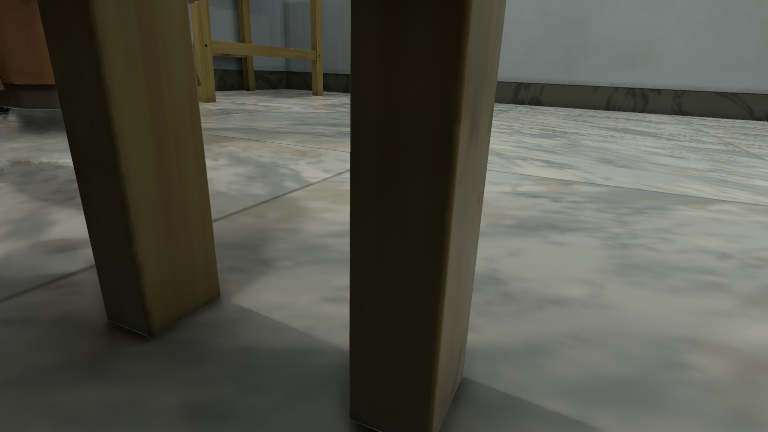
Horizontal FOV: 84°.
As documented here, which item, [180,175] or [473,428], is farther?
[180,175]

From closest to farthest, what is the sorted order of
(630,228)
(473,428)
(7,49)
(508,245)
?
(473,428) → (508,245) → (630,228) → (7,49)

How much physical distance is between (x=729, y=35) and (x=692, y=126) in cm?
63.4

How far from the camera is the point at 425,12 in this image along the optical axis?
10.8 cm

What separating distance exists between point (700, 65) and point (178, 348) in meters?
2.18

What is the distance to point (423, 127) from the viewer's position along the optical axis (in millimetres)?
118

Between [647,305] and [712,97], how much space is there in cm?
197.0

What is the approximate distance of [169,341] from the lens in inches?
8.22

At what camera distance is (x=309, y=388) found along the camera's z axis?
7.17 inches

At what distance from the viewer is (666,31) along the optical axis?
1.75m

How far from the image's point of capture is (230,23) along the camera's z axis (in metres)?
2.12

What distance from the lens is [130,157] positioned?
0.603ft

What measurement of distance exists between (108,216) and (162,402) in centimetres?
8.6

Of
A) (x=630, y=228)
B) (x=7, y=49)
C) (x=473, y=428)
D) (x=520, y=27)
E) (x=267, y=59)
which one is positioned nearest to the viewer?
(x=473, y=428)

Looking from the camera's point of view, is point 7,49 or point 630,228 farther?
point 7,49

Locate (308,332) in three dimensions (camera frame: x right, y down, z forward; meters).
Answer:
(-0.039, 0.060, 0.221)

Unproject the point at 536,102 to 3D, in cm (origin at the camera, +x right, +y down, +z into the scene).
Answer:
(72.4, -53.9, 202.6)

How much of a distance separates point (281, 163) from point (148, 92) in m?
0.42

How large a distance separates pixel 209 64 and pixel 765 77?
2.10m

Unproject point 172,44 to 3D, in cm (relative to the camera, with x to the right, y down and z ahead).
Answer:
(-9.6, -7.8, 19.3)

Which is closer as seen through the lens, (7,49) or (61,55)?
(61,55)

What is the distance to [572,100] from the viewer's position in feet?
6.43

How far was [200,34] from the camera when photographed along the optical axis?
1.40 m
